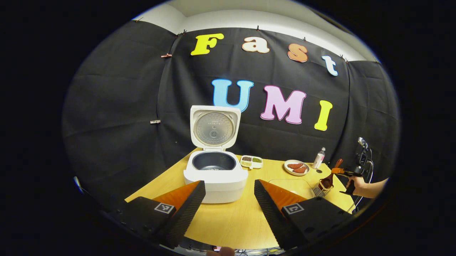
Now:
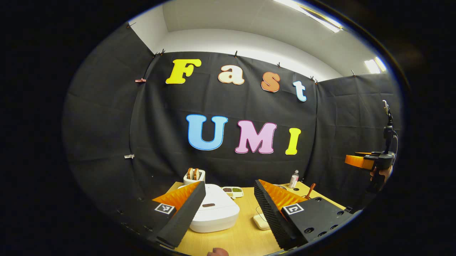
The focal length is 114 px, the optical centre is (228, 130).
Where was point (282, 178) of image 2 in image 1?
[307, 155]
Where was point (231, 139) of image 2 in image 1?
[257, 103]
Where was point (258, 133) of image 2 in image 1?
[285, 99]
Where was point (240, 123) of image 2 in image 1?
[266, 88]
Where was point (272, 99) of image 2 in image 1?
[301, 68]
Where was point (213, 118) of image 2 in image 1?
[239, 83]
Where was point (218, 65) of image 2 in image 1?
[241, 37]
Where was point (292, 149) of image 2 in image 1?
[322, 124]
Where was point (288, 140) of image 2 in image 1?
[318, 113]
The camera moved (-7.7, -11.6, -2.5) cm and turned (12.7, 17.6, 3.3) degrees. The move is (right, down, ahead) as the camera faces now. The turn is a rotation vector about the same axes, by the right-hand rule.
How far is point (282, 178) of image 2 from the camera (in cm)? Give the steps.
Same point in image 1: (307, 155)
Lens distortion: too large to triangulate
Depth ≈ 94.3 cm
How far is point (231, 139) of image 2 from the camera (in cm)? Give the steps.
Same point in image 1: (257, 103)
Lens distortion: too large to triangulate
Depth ≈ 90.8 cm
